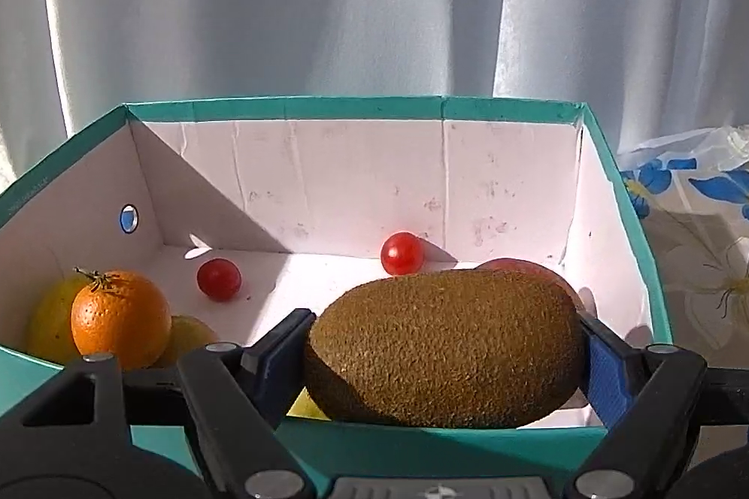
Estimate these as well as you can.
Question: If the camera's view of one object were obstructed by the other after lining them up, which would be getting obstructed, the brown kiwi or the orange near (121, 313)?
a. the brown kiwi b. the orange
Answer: b. the orange

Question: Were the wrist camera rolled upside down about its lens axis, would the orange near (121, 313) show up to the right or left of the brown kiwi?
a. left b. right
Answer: b. right

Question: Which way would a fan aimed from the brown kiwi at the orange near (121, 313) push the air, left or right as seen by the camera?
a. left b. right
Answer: a. left

